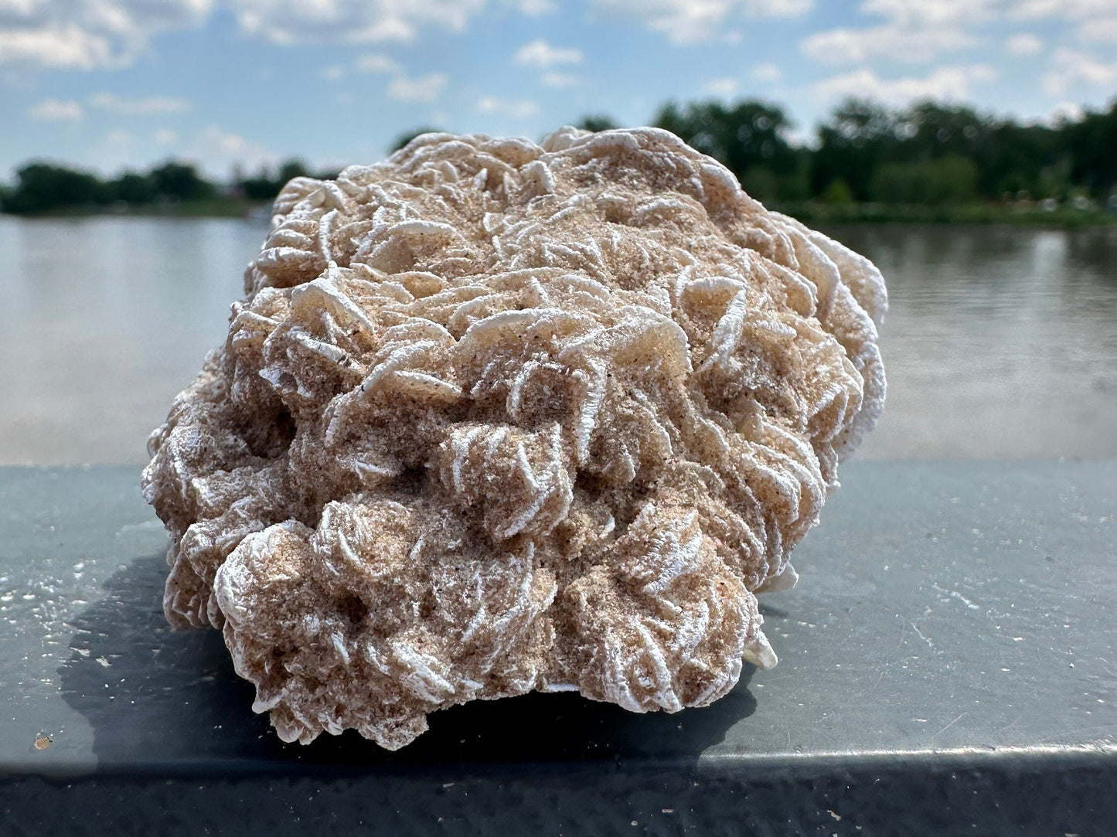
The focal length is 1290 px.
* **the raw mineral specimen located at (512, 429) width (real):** 9.5 cm
